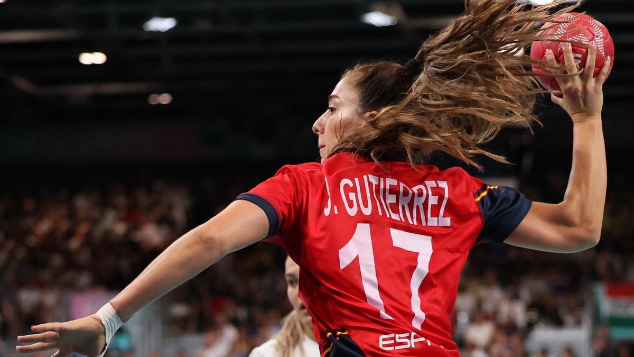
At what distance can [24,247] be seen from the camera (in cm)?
1473

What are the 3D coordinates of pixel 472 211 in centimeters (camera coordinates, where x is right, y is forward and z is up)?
(45, 234, -10)

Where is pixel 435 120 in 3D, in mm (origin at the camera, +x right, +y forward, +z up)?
(354, 2400, 174)

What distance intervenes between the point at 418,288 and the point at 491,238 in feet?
1.15

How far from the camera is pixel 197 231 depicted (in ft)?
6.58

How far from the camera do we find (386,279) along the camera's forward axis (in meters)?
2.16

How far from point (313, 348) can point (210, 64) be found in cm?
1160

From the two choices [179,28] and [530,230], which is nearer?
[530,230]

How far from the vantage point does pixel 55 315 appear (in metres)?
12.4

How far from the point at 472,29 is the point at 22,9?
10.7 m

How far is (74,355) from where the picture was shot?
233 centimetres

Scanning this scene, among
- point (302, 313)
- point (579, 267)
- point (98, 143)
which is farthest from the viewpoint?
point (98, 143)

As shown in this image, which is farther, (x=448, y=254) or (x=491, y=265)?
(x=491, y=265)

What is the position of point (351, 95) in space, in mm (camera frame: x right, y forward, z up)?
(109, 2529, 260)

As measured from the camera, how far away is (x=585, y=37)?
2525mm

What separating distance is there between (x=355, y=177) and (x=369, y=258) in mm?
244

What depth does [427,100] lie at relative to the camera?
2.37m

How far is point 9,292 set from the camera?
13.4 m

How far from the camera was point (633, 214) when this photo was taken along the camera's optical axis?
48.0 feet

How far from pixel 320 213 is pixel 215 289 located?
1212 centimetres

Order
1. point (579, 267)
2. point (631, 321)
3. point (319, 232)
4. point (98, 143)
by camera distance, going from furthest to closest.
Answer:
point (98, 143), point (579, 267), point (631, 321), point (319, 232)

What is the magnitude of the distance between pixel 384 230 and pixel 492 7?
771 mm

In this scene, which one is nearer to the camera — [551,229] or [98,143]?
[551,229]
